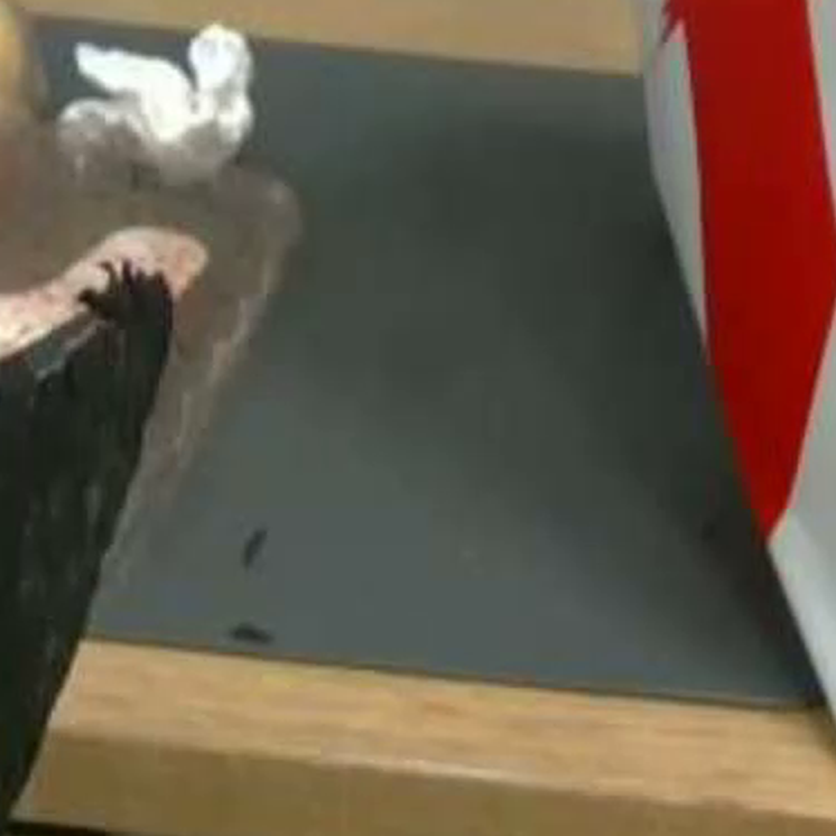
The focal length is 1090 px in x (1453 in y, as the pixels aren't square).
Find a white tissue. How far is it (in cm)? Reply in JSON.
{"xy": [173, 117], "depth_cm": 45.6}
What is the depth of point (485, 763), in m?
0.253
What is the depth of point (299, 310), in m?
0.394
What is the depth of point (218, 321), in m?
0.379
